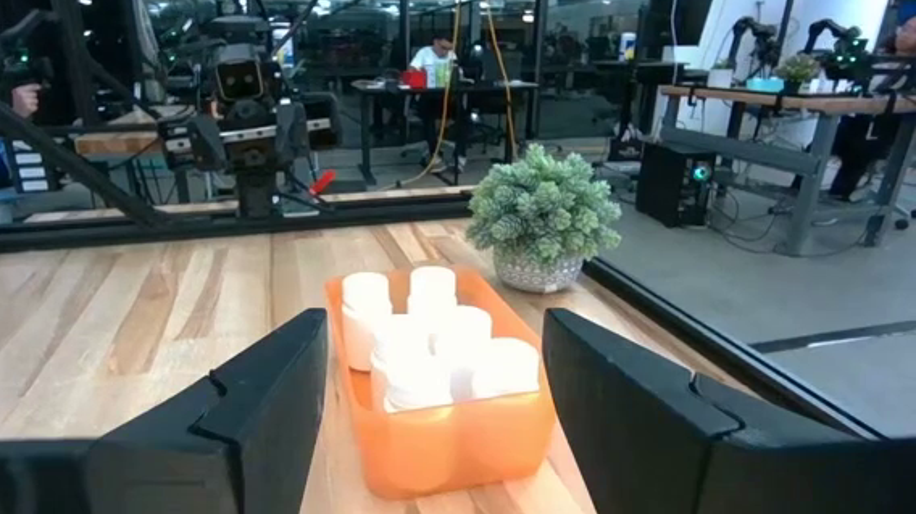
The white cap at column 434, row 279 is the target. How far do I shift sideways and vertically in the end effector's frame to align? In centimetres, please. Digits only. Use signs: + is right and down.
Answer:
2.0, 11.3
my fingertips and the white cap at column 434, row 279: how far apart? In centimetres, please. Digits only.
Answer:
30.6
